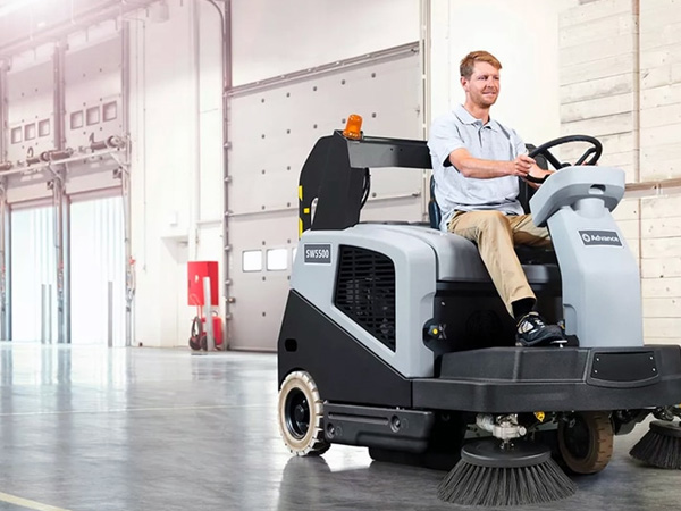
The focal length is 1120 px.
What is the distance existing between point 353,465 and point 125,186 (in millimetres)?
17100

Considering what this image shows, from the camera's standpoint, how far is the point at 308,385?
534 cm

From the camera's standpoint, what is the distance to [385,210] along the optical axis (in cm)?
1607

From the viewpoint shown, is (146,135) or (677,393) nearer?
(677,393)

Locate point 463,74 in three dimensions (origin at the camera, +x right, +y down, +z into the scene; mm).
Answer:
(577, -848, 5265)

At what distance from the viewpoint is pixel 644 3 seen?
367 inches

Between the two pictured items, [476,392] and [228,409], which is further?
[228,409]

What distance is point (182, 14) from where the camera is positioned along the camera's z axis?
20.3 meters

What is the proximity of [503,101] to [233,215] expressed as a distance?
868 centimetres

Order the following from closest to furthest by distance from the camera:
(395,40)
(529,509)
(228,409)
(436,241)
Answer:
(529,509)
(436,241)
(228,409)
(395,40)

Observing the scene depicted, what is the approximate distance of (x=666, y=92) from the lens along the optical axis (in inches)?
359

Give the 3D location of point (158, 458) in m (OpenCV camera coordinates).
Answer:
(-0.89, 0.99, 5.47)

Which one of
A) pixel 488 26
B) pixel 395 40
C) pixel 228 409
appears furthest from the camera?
pixel 395 40

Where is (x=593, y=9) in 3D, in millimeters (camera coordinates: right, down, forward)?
(2170, -2112, 9691)

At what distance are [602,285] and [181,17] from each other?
1690cm

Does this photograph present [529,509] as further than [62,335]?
No

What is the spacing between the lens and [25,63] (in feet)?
83.6

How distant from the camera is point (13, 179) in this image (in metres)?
25.9

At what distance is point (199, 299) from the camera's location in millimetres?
18768

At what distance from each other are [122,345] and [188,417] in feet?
47.8

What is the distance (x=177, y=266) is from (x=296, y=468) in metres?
15.8

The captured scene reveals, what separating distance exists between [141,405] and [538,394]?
4.79 meters

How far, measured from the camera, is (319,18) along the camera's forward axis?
1728 centimetres
